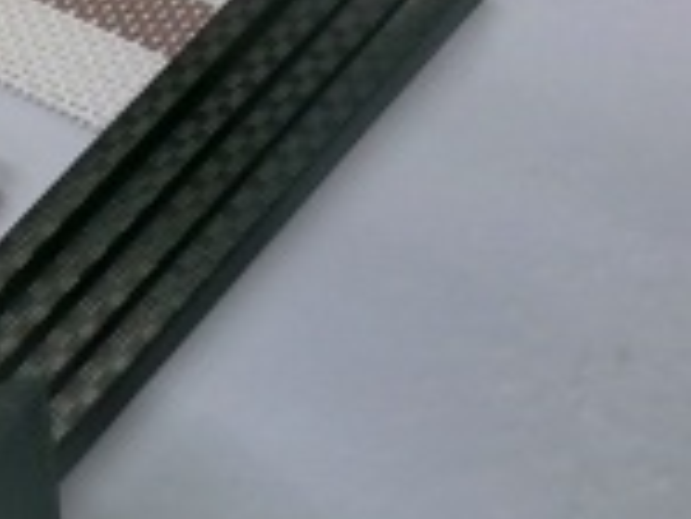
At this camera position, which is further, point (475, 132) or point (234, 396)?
point (475, 132)

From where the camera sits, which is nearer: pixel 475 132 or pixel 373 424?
pixel 373 424

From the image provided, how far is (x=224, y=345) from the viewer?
11.5 cm

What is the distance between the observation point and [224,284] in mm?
118

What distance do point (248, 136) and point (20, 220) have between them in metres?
0.030

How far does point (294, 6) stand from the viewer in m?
0.138

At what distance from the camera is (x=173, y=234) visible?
11.9cm

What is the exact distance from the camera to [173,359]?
0.114m

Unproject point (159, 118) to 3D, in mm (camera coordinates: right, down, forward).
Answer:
(-23, -17, 127)

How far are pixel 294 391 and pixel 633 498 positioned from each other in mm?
38

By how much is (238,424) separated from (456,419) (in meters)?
0.024

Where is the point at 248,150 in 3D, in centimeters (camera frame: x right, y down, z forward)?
(-1.2, -1.3, 12.5)

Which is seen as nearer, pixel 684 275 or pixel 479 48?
pixel 684 275

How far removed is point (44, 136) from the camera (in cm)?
13.3

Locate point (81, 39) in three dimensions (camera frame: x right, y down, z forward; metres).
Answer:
(-0.036, -0.030, 0.142)

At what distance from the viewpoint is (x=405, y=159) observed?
0.129m

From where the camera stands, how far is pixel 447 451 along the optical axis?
107 millimetres

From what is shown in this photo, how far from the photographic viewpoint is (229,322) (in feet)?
0.383

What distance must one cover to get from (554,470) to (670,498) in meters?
0.012

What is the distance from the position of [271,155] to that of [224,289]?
18 millimetres
